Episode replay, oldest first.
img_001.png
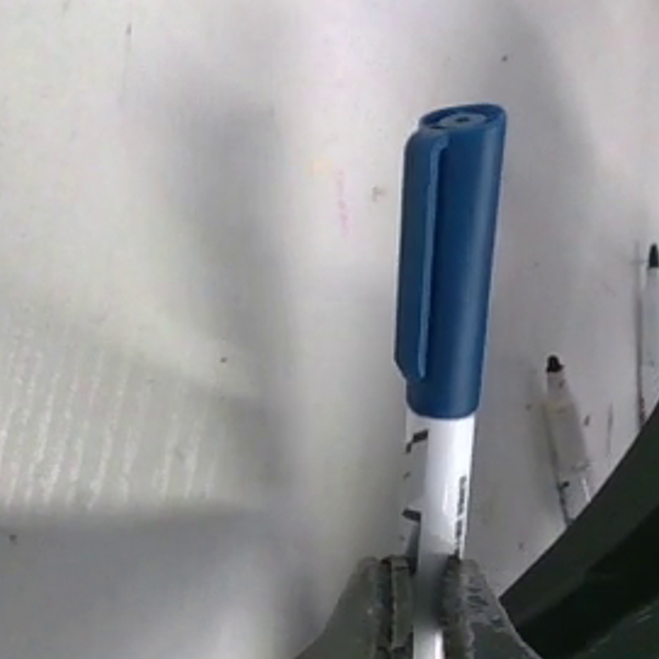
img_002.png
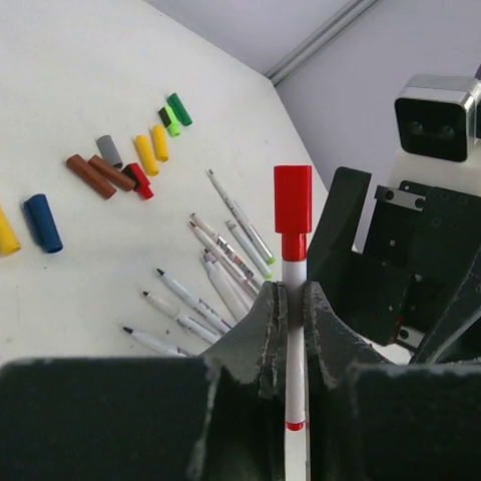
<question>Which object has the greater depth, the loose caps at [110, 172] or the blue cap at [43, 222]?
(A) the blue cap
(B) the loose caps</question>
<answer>B</answer>
